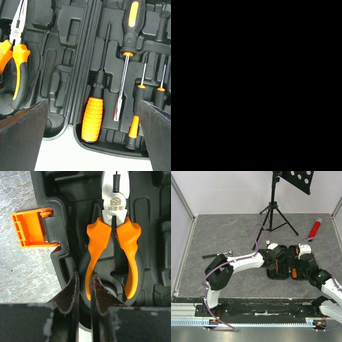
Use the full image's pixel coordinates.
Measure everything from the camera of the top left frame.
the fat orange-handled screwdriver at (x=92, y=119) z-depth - 22 cm
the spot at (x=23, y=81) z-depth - 22 cm
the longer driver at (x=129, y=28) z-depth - 23 cm
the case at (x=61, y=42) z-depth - 25 cm
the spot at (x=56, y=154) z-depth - 25 cm
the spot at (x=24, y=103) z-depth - 25 cm
